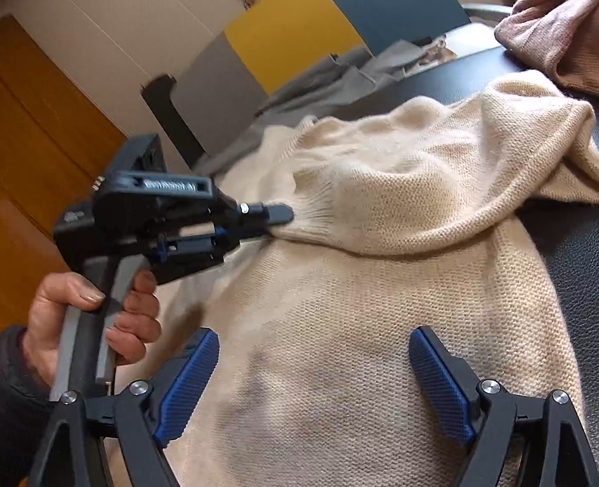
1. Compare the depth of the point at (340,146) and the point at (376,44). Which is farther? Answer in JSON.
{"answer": "point at (376,44)"}
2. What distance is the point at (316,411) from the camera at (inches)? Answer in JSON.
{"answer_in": 4.7}
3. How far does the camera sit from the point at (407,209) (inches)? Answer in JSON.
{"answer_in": 5.6}
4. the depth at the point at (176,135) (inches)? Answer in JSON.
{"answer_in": 41.7}
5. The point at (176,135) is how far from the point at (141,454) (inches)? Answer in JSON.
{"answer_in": 49.2}
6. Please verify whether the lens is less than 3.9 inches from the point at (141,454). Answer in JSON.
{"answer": true}
